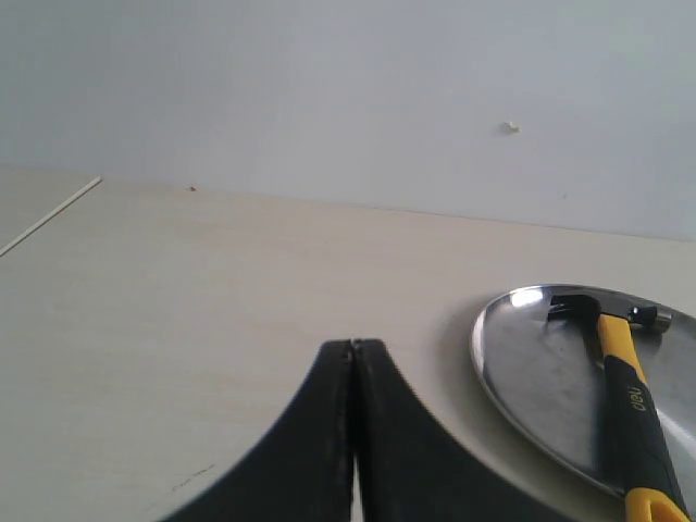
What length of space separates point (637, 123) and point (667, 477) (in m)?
0.447

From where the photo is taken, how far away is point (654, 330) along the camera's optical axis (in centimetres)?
50.5

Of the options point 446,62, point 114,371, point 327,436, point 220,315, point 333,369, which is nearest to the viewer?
point 327,436

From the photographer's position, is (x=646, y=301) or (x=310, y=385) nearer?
(x=310, y=385)

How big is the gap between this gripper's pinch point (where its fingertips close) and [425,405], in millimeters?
298

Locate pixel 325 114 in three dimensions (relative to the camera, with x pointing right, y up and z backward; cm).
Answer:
(-2.5, 14.7, -64.2)

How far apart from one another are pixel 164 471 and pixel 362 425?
11.26 inches

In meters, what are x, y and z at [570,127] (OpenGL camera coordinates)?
(0.263, 0.128, -0.634)

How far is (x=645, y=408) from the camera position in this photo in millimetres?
365

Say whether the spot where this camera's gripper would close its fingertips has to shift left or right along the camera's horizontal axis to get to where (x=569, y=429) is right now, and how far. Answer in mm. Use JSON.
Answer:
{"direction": "right", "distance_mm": 158}

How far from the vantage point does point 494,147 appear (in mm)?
651

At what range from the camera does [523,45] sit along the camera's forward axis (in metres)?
0.588

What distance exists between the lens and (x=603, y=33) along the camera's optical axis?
577 mm

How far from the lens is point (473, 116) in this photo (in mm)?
633

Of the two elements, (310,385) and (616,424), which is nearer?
(310,385)

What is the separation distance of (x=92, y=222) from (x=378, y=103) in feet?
1.153

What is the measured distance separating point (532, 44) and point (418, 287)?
0.969ft

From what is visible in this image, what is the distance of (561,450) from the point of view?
1.208 ft

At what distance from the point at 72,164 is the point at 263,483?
28.84 inches

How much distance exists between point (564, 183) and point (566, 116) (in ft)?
0.283

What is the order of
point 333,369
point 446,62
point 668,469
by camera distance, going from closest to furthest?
point 333,369
point 668,469
point 446,62

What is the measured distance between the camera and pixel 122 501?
308 mm

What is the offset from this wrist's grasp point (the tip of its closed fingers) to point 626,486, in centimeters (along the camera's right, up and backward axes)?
(15.5, -10.8, -18.3)

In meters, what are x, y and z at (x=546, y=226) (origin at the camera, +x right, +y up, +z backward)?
(0.261, 0.013, -0.701)

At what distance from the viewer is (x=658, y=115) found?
0.620 m

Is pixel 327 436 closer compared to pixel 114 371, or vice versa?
pixel 327 436

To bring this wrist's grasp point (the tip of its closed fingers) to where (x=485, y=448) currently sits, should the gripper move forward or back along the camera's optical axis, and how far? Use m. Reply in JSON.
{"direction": "forward", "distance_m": 0.246}
